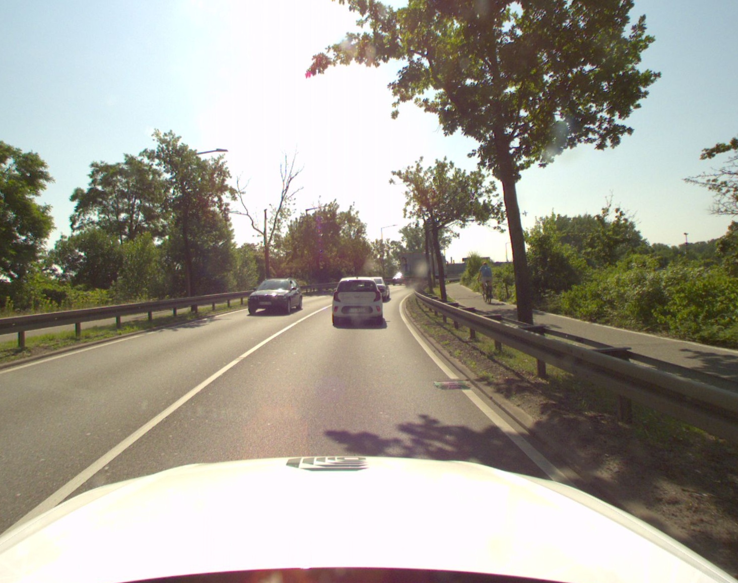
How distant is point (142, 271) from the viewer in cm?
2894

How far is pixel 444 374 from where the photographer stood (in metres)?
7.41

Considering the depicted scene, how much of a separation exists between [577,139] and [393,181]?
9946 mm

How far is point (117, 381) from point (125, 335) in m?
5.86

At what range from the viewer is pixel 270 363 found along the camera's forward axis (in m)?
8.47

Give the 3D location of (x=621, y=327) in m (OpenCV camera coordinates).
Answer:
(5.61, 0.77, 11.74)

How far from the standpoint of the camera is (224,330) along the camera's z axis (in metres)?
13.6

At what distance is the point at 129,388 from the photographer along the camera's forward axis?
21.1ft

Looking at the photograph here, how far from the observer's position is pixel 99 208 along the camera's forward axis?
4249 cm

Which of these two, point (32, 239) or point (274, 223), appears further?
point (274, 223)

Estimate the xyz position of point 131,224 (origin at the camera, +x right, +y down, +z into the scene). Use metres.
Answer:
(-22.58, -6.22, 43.85)

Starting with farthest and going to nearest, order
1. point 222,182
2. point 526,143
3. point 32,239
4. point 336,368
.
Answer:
point 32,239
point 222,182
point 526,143
point 336,368

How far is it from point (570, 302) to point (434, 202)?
6.64 metres

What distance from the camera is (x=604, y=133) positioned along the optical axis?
901 centimetres

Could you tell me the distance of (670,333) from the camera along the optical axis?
33.1 ft

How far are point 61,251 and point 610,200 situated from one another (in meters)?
33.4

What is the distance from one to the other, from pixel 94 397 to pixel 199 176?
49.9 feet

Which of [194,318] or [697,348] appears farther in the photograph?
[194,318]

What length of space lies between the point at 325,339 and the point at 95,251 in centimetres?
2801

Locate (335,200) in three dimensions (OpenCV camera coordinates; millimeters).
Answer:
(-3174, -7963, 42888)

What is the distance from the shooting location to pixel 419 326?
45.4ft

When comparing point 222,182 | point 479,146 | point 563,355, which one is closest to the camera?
point 563,355

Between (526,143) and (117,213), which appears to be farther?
(117,213)
